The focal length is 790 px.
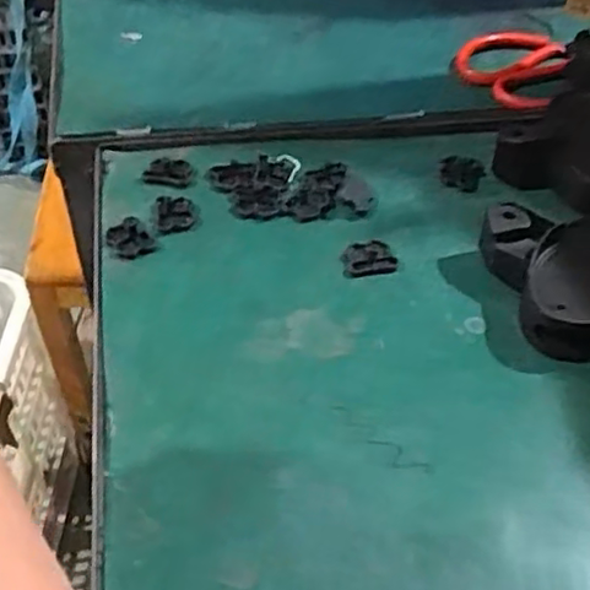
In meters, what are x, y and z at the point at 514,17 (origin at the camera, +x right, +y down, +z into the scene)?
(0.182, -0.230, 0.664)

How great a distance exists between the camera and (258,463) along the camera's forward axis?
15.59 inches

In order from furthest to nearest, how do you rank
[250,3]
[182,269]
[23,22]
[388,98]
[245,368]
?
[23,22] > [250,3] > [388,98] > [182,269] > [245,368]

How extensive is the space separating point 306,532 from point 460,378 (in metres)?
0.128

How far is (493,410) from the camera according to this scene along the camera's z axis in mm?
423

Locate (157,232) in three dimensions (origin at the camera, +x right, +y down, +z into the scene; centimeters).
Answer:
(-8.5, -3.9, 49.3)

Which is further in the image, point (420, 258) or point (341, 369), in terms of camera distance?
point (420, 258)

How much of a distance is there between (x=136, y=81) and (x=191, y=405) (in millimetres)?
308

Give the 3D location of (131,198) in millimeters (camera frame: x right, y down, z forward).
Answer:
(-107, -63, 520)

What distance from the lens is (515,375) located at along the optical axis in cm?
43.8

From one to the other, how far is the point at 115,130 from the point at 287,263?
0.579 feet

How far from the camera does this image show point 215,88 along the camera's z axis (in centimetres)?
61.0

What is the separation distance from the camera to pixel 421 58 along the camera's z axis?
25.30 inches

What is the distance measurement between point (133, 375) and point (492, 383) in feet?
0.650

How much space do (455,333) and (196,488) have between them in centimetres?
17.5

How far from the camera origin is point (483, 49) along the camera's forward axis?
0.636 metres

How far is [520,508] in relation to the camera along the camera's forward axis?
0.385 metres

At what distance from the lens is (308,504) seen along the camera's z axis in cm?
38.3

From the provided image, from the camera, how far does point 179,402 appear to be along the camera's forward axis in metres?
0.421

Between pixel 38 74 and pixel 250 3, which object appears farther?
pixel 38 74

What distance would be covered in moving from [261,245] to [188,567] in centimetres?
21.0

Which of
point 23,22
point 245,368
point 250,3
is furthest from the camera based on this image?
point 23,22

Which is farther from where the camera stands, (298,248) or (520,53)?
(520,53)
